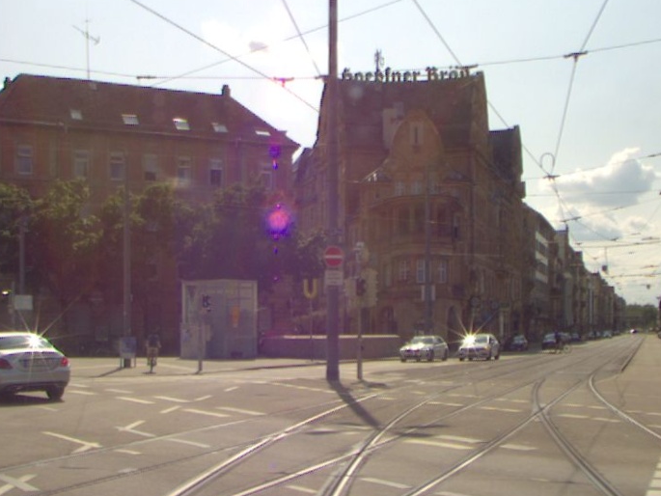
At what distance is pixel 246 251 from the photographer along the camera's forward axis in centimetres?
6259

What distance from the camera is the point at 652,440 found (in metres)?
13.2

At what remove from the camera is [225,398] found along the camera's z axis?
67.0ft

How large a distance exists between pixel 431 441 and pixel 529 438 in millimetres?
1481

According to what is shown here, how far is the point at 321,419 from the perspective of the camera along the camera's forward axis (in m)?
16.1

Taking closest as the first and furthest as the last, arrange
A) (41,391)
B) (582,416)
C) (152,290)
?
(582,416)
(41,391)
(152,290)

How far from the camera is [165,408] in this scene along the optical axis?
1756 centimetres

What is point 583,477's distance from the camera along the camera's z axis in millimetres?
9810

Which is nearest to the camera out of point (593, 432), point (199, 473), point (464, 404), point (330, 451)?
point (199, 473)

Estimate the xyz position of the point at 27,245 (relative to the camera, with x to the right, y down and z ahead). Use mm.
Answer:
(-18680, -152, 57255)

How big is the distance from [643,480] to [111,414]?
967 centimetres

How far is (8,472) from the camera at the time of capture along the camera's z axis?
967 centimetres

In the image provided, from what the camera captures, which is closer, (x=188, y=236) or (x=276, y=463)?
(x=276, y=463)

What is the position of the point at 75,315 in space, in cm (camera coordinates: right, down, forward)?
(-1834, 461, 6679)

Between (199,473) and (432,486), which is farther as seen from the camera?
(199,473)

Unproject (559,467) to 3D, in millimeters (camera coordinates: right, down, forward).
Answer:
(2485, 2314, 10423)

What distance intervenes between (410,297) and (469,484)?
69.8m

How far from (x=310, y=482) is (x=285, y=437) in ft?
12.7

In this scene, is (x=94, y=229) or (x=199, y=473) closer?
(x=199, y=473)

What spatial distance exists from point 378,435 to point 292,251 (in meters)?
51.1

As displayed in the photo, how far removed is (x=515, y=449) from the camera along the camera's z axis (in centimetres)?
1203

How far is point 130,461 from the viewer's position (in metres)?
10.7

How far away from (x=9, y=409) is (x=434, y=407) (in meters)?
8.11
